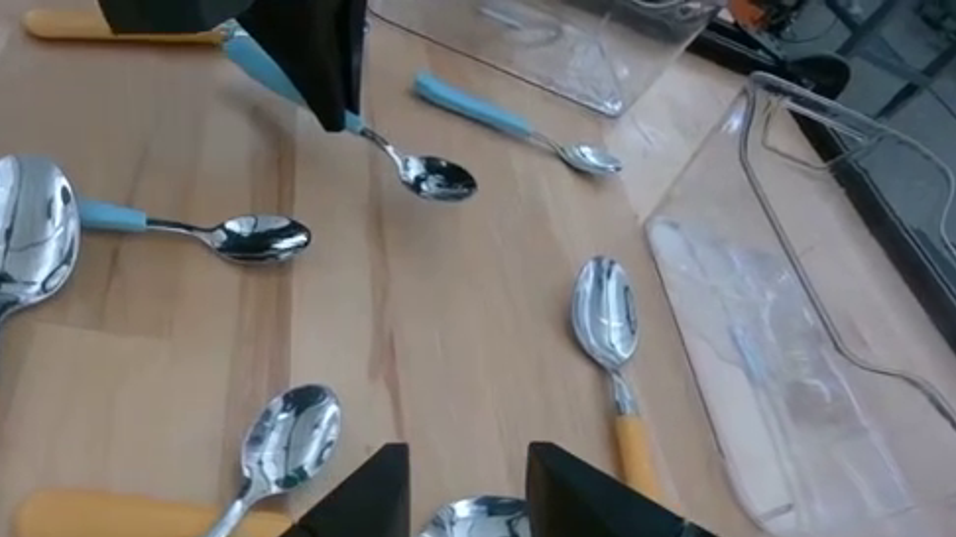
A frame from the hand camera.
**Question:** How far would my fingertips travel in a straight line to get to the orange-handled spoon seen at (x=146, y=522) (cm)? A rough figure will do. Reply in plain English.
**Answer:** Measured from the fingertips, the orange-handled spoon seen at (x=146, y=522) is 13 cm away.

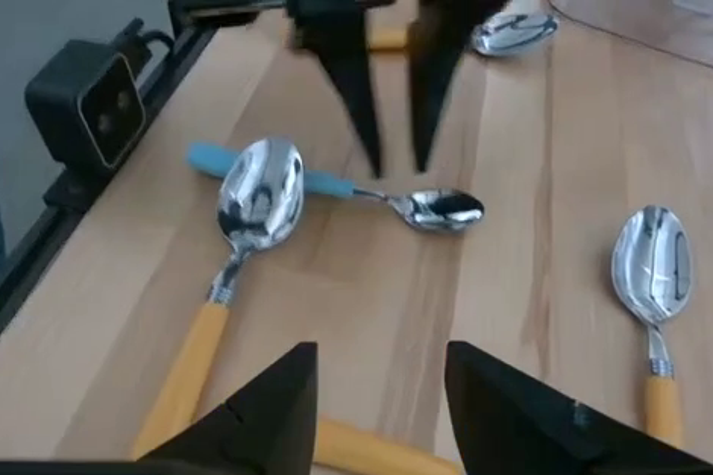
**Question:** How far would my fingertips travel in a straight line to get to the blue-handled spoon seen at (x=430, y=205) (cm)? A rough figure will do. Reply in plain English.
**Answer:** Measured from the fingertips, the blue-handled spoon seen at (x=430, y=205) is 16 cm away.

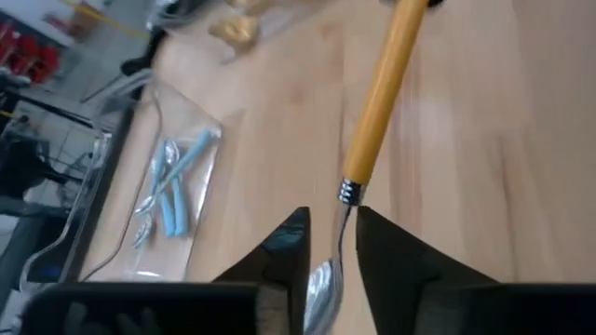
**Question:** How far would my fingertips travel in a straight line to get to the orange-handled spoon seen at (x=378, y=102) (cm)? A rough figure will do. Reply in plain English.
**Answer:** Measured from the fingertips, the orange-handled spoon seen at (x=378, y=102) is 5 cm away.

